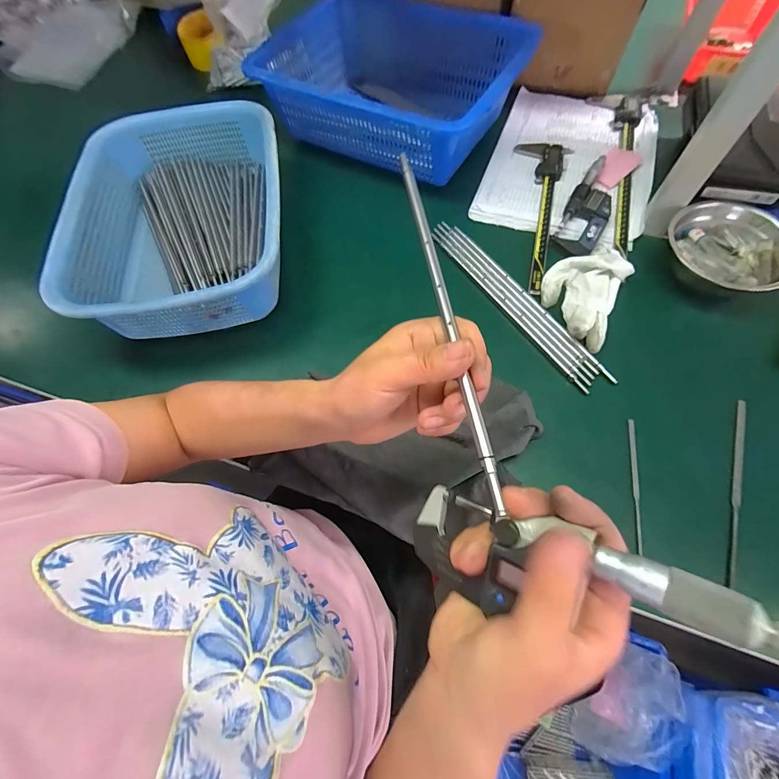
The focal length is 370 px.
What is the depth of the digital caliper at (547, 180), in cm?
49.2
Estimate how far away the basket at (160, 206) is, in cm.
46.1
